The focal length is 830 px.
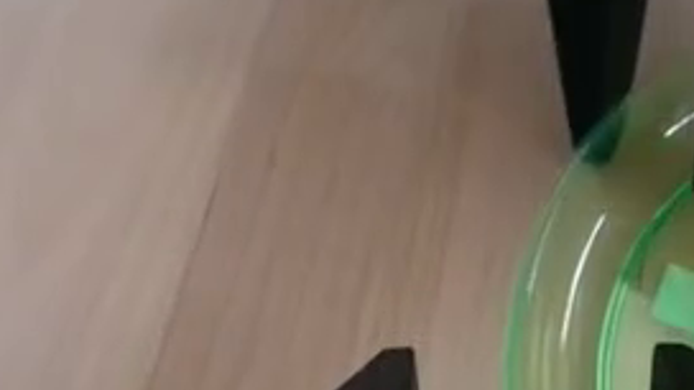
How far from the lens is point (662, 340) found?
140 millimetres

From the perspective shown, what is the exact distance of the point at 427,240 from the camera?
0.503 feet

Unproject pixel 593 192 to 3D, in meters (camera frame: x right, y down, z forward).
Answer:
(0.047, -0.001, 0.156)

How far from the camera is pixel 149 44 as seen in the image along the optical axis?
0.180 meters

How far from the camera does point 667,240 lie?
14.9 cm

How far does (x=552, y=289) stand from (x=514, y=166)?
2.6 centimetres

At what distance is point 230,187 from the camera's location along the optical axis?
0.530ft

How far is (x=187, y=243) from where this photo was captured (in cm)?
15.6

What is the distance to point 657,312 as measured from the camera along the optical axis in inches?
5.63

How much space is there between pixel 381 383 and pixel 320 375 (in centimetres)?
5.3

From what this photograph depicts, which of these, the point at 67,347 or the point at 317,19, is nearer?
the point at 67,347

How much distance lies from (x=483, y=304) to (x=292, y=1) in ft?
0.260

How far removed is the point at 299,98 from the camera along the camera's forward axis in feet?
0.560

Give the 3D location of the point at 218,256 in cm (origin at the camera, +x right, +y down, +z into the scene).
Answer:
(-2.3, 1.1, 15.5)

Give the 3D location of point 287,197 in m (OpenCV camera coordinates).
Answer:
(-0.011, 0.001, 0.160)

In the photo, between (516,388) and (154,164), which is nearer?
(516,388)

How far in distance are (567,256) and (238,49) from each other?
0.261 feet

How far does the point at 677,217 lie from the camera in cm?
15.2

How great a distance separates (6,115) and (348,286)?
7.7 cm
